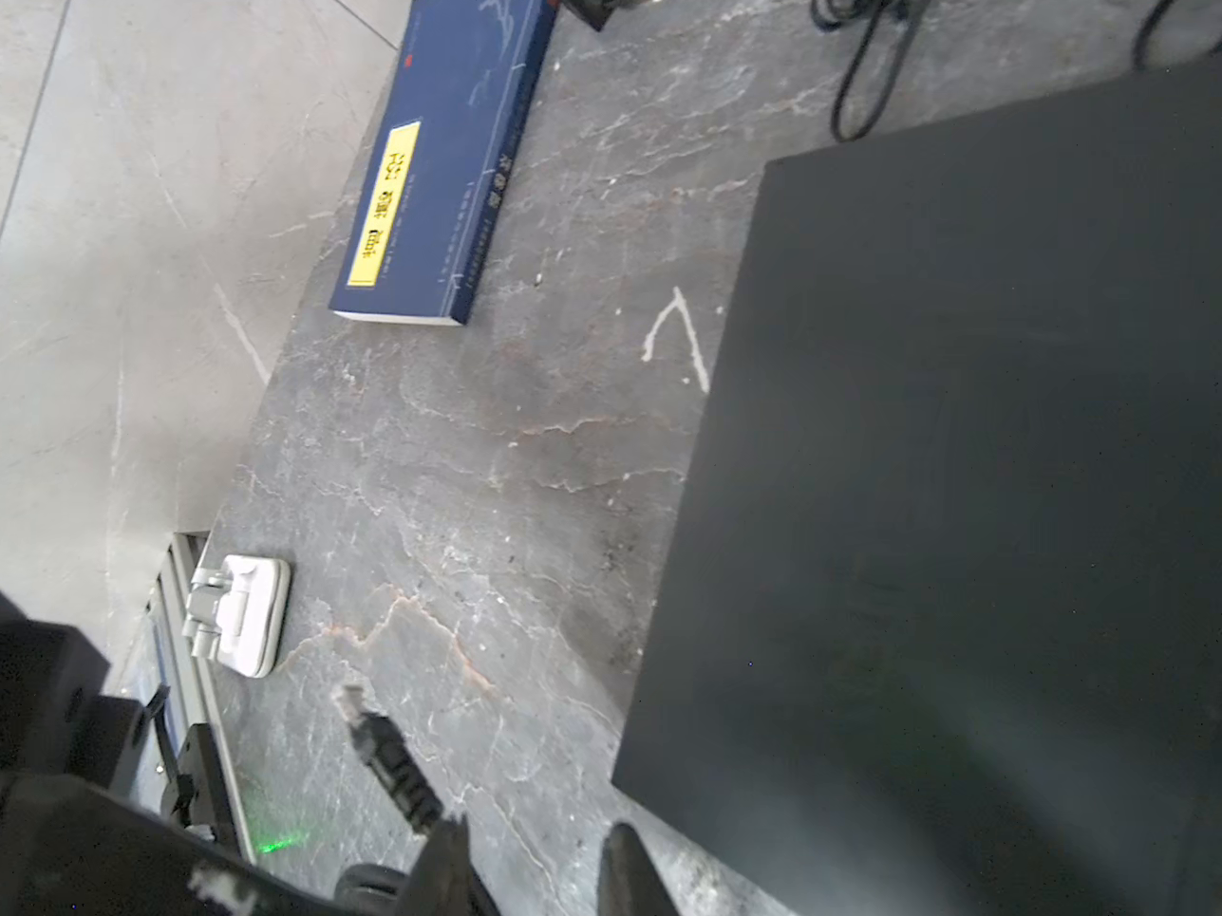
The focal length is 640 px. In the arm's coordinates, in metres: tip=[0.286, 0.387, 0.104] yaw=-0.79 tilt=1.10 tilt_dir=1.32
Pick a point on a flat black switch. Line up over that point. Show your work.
Flat black switch: pixel (992, 506)
Going straight down, the gripper lands at: (745, 823)
Gap right in the image ≈ 0.059 m
Gap up in the image ≈ 0.051 m
Image right, in the arm's axes = (cos(yaw), sin(yaw)) = (cos(-0.79), sin(-0.79)) = (0.704, -0.710)
Image up, in the arm's axes = (-sin(yaw), cos(yaw)) = (0.710, 0.704)
Move = gap right * image right + gap up * image up = 0.059 * (0.704, -0.710) + 0.051 * (0.710, 0.704) = (0.078, -0.006) m
Target = tip + move = (0.286, 0.387) + (0.078, -0.006) = (0.364, 0.381) m
Distance to move = sqrt(0.078^2 + (-0.006)^2) = 0.078 m
Already lined up (within 0.02 m)? 0.078 >= 0.02, so no
